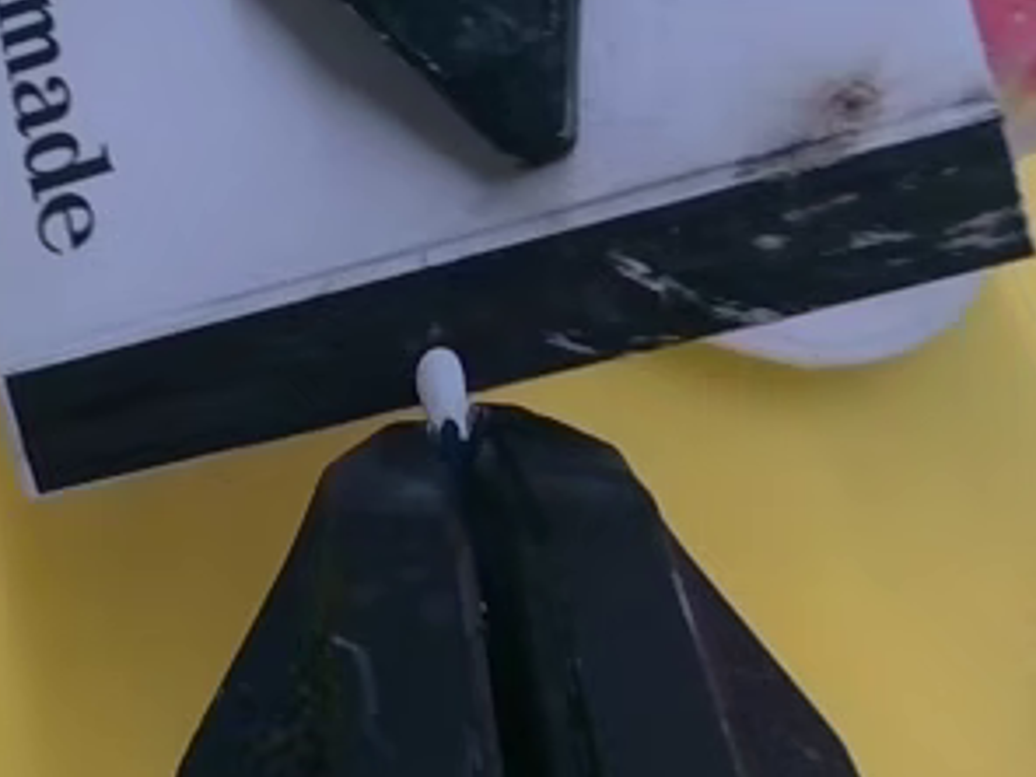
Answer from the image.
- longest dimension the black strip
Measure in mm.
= 82
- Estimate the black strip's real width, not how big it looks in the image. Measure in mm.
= 11
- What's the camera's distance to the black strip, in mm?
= 109
